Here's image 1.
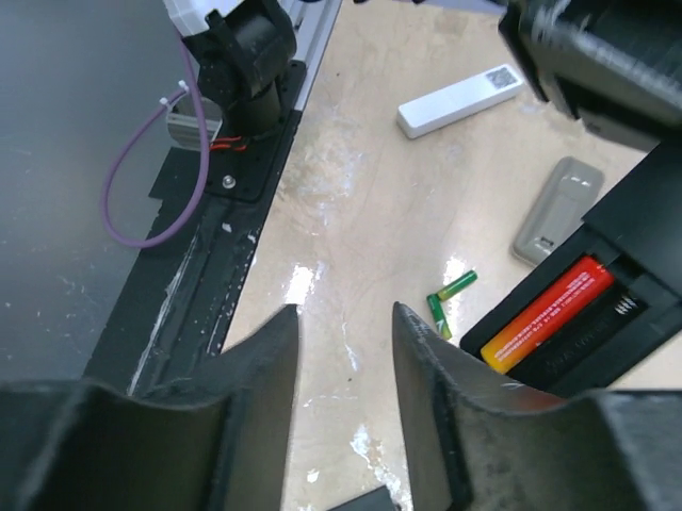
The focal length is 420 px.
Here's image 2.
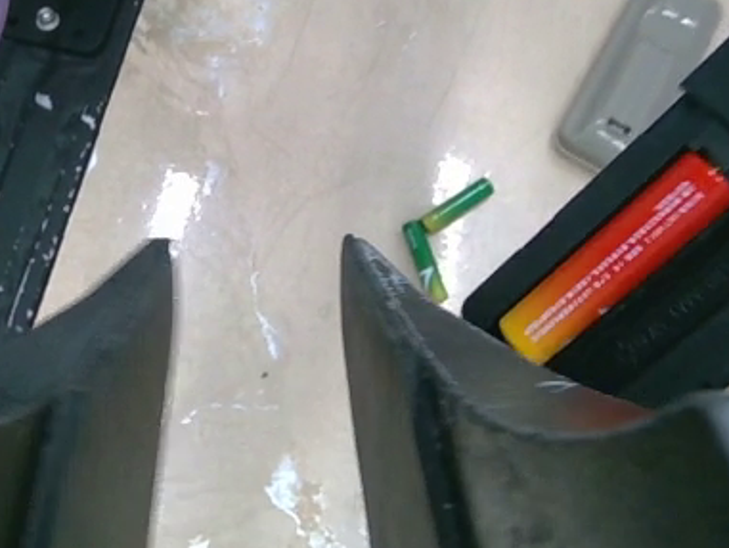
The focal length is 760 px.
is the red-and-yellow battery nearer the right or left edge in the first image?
right

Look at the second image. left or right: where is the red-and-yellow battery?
right

